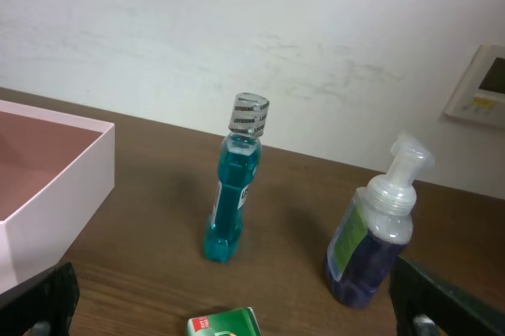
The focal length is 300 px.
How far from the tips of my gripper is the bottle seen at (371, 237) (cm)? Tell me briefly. My estimate: 22.2 cm.
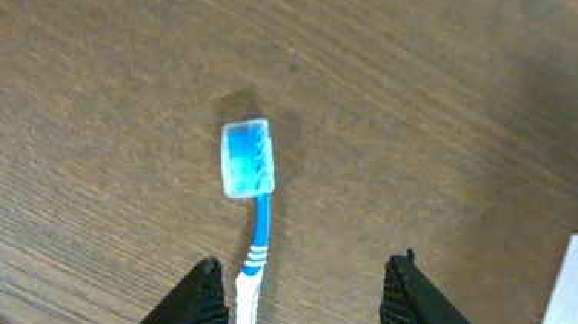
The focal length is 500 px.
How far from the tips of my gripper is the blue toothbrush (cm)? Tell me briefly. My estimate: 14.6 cm.
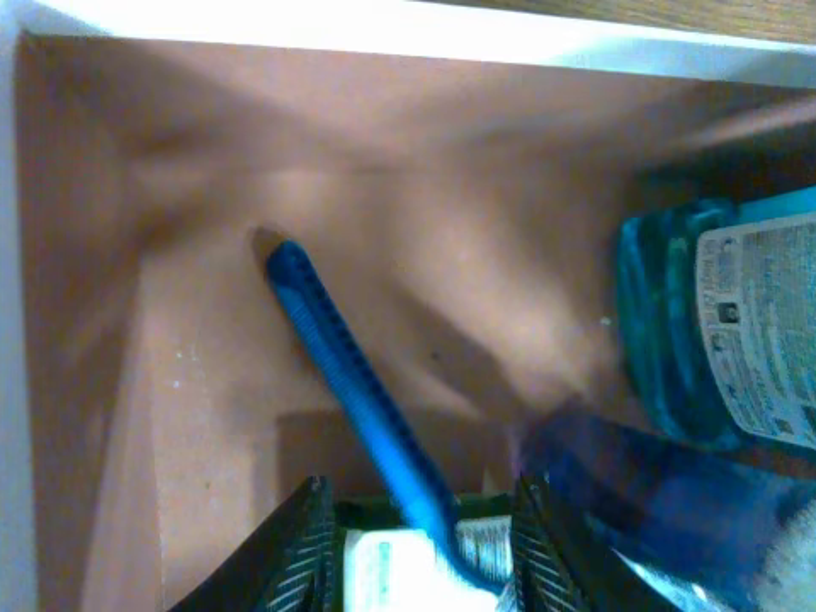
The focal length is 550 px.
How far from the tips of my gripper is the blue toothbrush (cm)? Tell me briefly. My estimate: 8.1 cm.
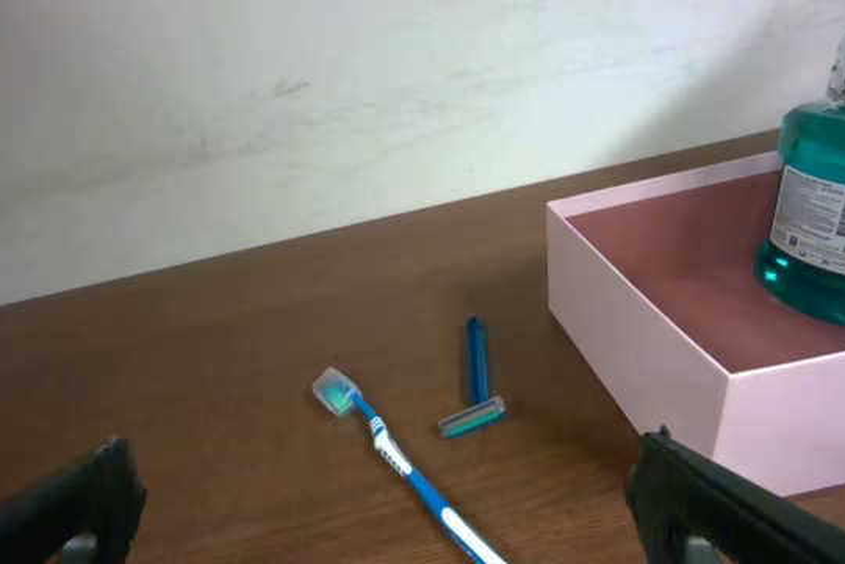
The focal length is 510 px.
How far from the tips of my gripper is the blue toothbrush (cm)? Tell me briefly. My estimate: 26.5 cm.
